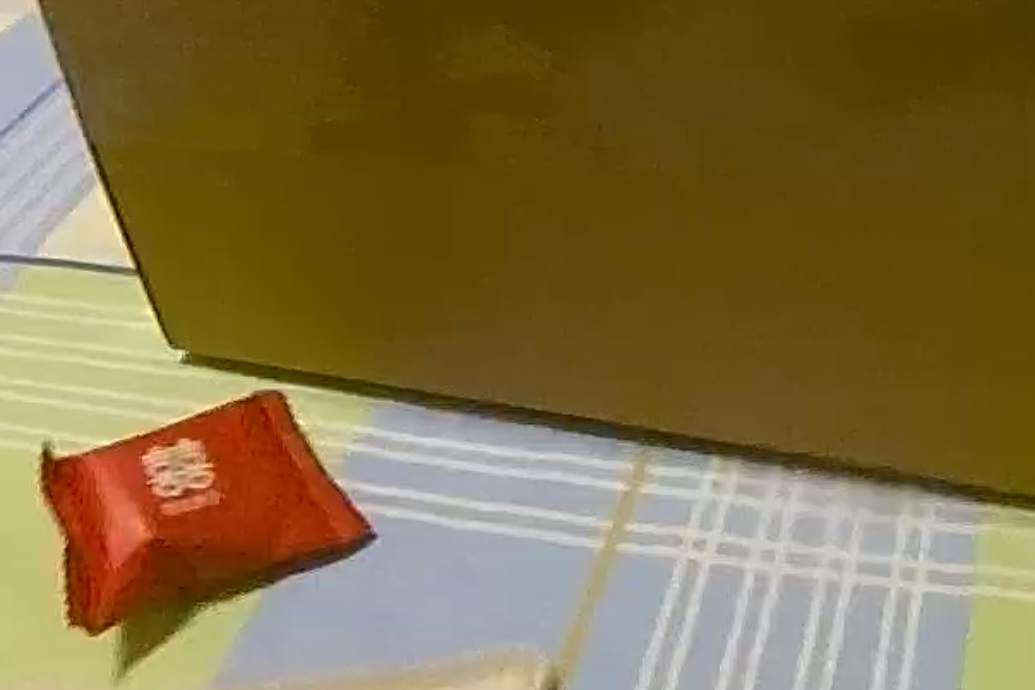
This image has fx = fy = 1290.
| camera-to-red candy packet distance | 25.8cm |
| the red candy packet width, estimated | 3.8cm |
